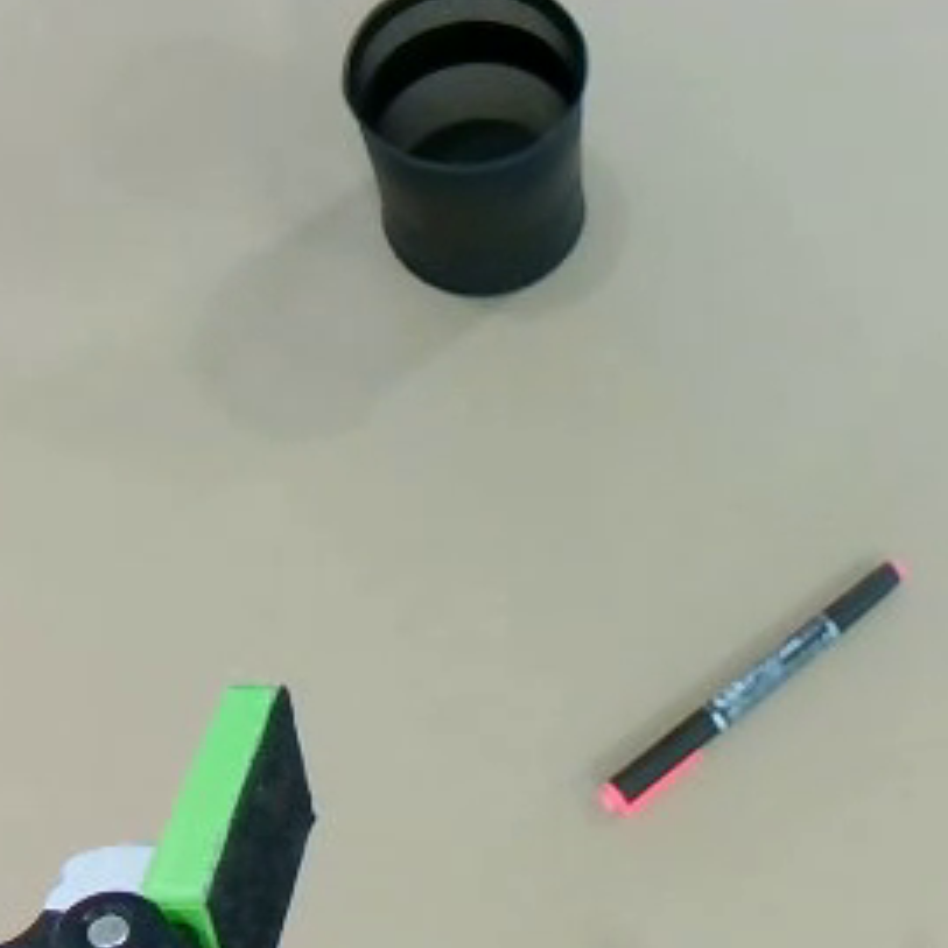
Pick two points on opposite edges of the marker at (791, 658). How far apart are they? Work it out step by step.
Physical size ≈ 13.2 cm
Opposite edges: (606, 805), (897, 575)
Size in pixels = √((897 - 606)² + (805 - 575)²) = 371 px
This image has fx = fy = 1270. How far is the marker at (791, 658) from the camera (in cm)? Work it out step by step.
Depth = focal length · physical size / size in pixels = 1270 · 13.2 / 371 = 45.2 cm
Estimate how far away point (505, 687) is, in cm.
43.5
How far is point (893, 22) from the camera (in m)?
0.55
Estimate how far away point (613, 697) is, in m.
0.43
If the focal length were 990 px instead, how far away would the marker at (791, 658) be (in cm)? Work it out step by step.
Depth = focal length · physical size / size in pixels = 990 · 13.2 / 371 = 35.2 cm
